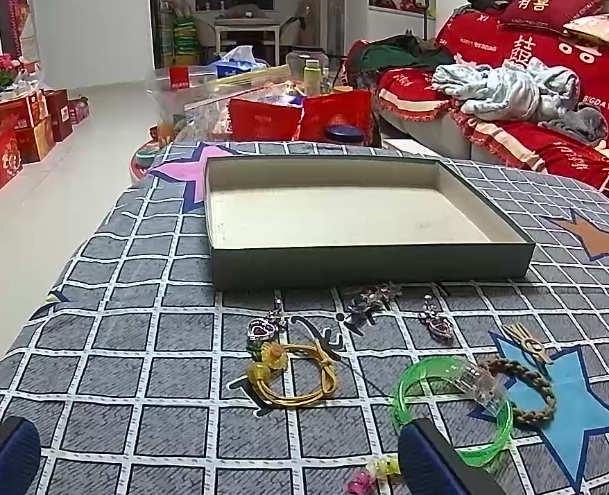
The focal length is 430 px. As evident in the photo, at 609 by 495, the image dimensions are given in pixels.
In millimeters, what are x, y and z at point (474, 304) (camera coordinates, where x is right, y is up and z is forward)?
(139, -41, 326)

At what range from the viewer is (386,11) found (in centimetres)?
436.6

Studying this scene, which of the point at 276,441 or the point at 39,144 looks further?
the point at 39,144

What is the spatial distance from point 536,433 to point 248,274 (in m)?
0.226

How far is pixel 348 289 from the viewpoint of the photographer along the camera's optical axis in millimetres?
326

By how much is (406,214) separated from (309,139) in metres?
0.535

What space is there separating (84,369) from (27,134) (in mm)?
2536

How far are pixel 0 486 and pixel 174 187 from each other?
0.442 meters

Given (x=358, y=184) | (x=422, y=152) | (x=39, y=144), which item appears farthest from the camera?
(x=39, y=144)

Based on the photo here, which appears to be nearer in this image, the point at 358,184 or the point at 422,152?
the point at 358,184

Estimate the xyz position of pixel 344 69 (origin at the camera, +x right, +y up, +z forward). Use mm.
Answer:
(358, 1386, 3151)

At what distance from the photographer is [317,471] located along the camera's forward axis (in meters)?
0.191

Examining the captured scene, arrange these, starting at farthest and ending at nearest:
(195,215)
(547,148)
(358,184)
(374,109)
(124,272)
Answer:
1. (547,148)
2. (374,109)
3. (358,184)
4. (195,215)
5. (124,272)

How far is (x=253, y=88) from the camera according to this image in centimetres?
119.0

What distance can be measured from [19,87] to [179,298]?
8.579ft

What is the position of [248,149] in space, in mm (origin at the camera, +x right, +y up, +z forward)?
(-76, 142, 602)

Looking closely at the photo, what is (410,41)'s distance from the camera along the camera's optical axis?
2.950 meters

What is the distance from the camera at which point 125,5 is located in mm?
3938

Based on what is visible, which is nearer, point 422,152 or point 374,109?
point 374,109

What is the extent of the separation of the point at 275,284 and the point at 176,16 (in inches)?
235.70

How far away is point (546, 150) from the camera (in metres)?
1.301

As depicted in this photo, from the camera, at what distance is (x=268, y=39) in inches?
216.68

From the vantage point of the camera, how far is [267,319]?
28.6 cm
